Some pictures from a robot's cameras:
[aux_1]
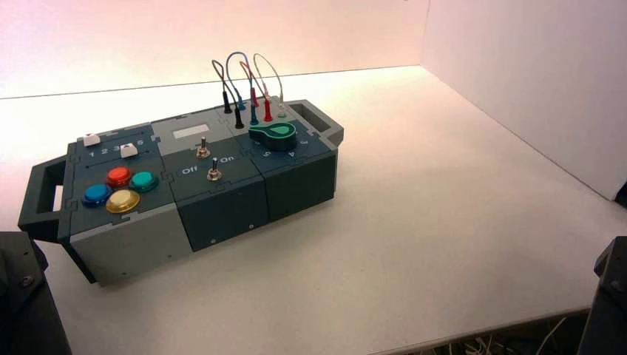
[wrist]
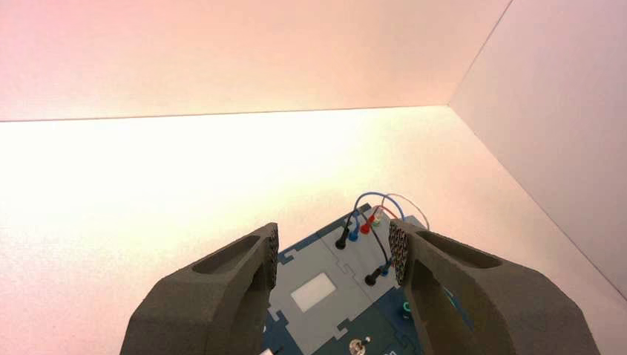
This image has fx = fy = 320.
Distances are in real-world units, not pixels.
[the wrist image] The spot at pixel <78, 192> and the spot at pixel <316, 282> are 0.372 metres apart.
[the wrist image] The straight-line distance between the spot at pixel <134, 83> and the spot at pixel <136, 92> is 0.019 metres.
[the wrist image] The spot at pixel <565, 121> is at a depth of 0.617 metres.
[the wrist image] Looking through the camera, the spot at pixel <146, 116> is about 0.592 metres away.
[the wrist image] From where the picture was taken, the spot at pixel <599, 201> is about 0.588 metres away.
